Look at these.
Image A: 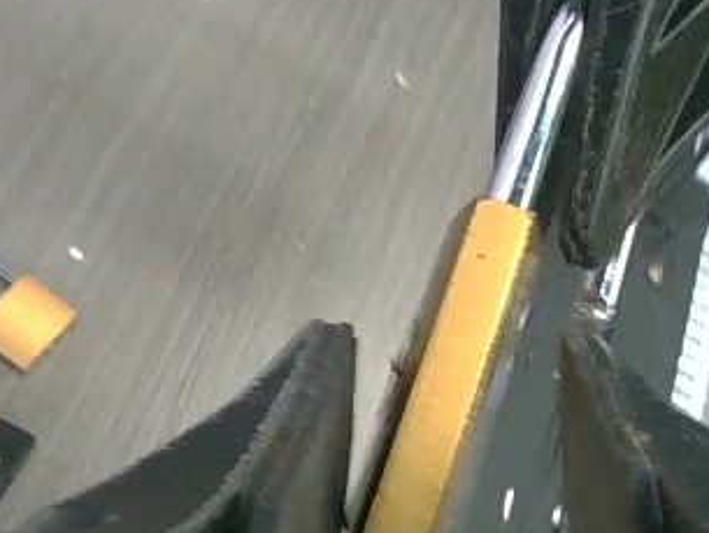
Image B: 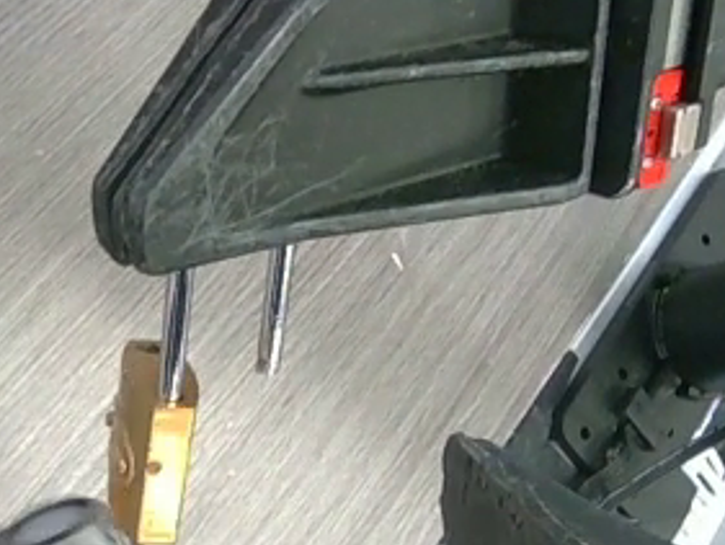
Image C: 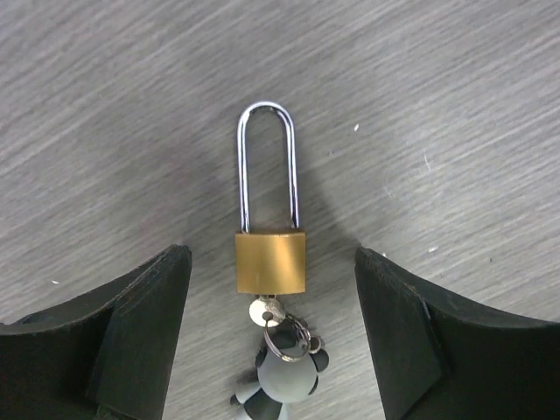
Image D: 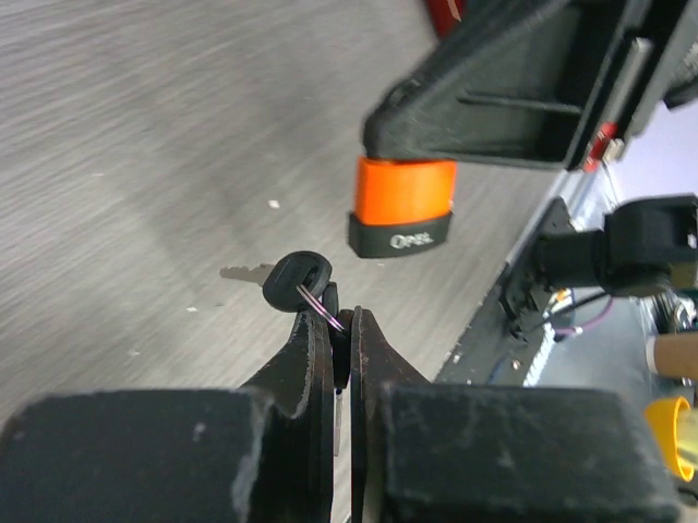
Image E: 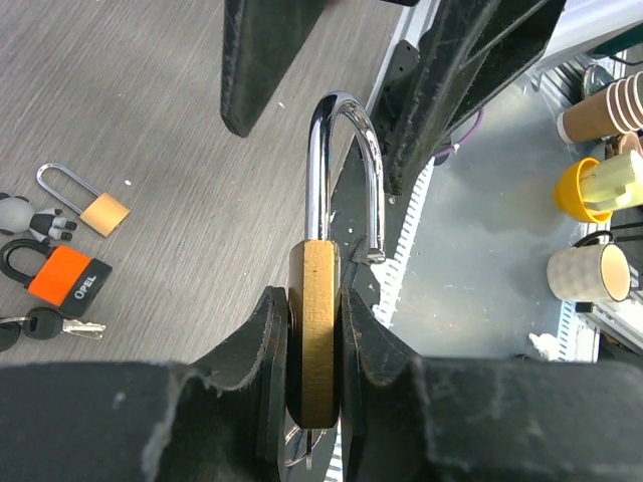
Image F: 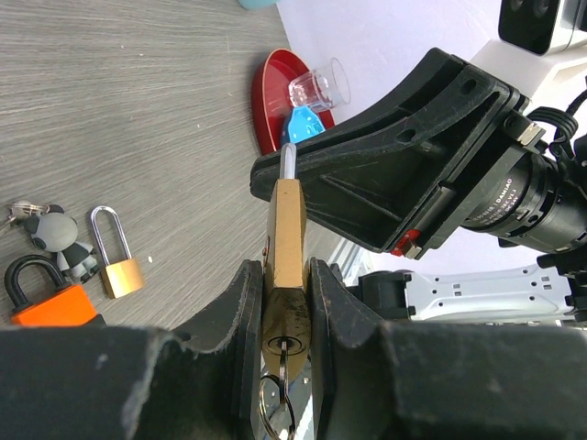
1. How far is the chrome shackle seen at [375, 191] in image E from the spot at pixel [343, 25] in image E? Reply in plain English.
0.432 metres
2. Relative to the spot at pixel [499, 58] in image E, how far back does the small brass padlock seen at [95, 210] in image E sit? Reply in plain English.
My estimate is 0.198 metres.
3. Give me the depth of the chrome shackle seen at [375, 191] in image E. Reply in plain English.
The chrome shackle seen at [375, 191] in image E sits about 0.158 metres away.
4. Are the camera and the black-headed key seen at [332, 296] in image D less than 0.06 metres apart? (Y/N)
N
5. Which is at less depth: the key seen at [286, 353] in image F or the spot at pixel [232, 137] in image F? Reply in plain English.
I'd say the key seen at [286, 353] in image F.
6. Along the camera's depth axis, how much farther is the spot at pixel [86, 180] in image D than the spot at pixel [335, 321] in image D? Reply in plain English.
0.068 metres farther.
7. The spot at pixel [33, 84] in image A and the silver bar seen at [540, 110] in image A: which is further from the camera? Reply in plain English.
The spot at pixel [33, 84] in image A lies farther out.
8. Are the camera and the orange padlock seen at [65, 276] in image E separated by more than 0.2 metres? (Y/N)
Y
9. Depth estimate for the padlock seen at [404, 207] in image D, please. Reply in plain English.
Looks like 0.170 metres.
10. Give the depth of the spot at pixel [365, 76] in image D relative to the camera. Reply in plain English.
0.329 metres.
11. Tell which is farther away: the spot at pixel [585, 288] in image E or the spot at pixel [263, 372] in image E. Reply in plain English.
Probably the spot at pixel [585, 288] in image E.
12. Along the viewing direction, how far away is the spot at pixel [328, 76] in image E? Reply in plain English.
The camera is 0.480 metres from the spot at pixel [328, 76] in image E.
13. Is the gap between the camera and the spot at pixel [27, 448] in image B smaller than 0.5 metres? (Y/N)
Y
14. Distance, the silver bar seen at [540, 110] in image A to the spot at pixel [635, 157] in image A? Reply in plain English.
Straight line: 0.021 metres.
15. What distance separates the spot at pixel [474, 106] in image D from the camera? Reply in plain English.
The camera is 0.156 metres from the spot at pixel [474, 106] in image D.
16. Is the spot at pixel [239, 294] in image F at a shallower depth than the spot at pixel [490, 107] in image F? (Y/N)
Y
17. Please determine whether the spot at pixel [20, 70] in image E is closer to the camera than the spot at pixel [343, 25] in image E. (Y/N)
Y
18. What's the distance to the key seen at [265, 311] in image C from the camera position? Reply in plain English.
Depth: 0.154 metres.
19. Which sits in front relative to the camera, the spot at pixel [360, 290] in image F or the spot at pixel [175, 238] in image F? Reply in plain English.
Looks like the spot at pixel [175, 238] in image F.
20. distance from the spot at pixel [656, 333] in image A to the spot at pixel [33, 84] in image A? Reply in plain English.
Estimated: 0.332 metres.
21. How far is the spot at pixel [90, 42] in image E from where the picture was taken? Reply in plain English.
Estimated at 0.349 metres.
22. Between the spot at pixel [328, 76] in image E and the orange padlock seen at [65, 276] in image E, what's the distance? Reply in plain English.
Just about 0.355 metres.
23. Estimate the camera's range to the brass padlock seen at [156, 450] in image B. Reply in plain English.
0.162 metres from the camera.
